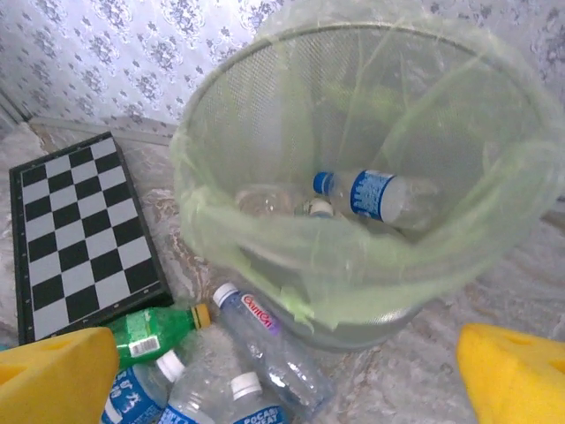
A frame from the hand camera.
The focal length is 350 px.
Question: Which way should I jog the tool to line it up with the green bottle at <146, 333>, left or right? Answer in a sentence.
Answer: Aligning the TCP with the green bottle at <146, 333> requires a shift to the left.

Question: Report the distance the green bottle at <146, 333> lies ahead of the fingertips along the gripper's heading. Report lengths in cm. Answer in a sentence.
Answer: The forward distance from the fingertips along the approach axis to the green bottle at <146, 333> is 22.9 cm.

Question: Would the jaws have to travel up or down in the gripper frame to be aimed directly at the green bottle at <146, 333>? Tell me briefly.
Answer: It's down.

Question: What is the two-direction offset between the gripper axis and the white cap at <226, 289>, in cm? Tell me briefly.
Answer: It's 7.2 cm to the left and 20.1 cm down.

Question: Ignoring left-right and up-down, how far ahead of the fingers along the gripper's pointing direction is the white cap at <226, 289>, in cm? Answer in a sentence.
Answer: The along-axis distance from the fingertips to the white cap at <226, 289> works out to 28.3 cm.

